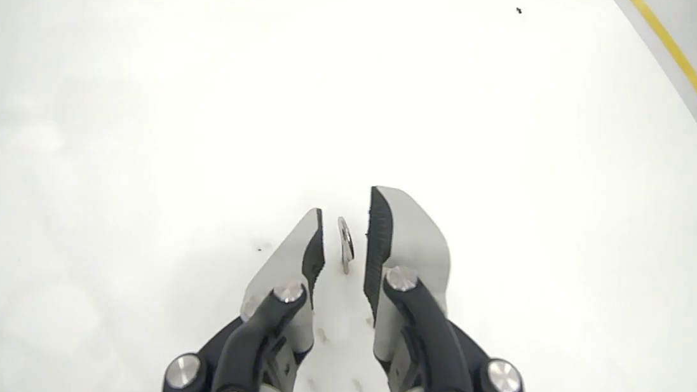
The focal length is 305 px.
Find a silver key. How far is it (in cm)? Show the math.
Location: (346, 243)
Endpoints: (344, 217), (349, 268)
Apparent size = sqrt((349 - 344)^2 + (268 - 217)^2) = 51 px
True size: about 2.5 cm
Distance = focal length * true size / apparent size = 305 * 2.5 / 51 = 15.0 cm
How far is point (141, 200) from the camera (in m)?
0.141
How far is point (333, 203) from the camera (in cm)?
14.9
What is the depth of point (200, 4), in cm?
15.7
